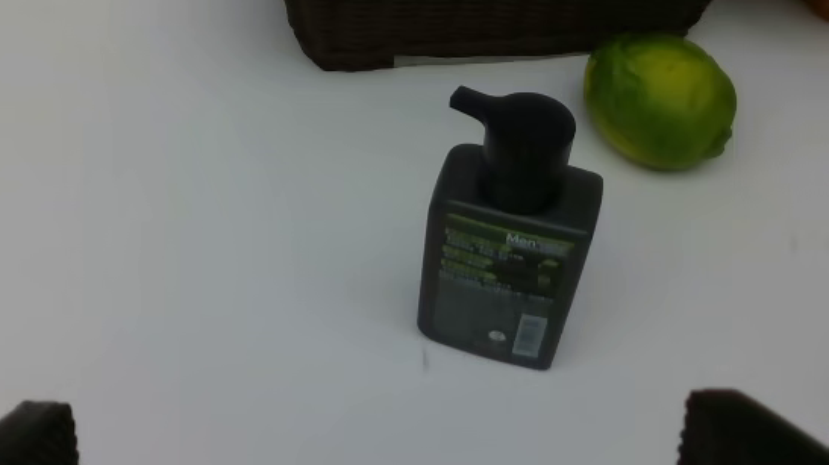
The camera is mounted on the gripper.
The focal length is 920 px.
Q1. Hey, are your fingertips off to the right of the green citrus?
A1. no

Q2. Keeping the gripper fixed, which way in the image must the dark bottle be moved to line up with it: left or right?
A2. left

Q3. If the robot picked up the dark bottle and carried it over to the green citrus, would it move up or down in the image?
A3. up

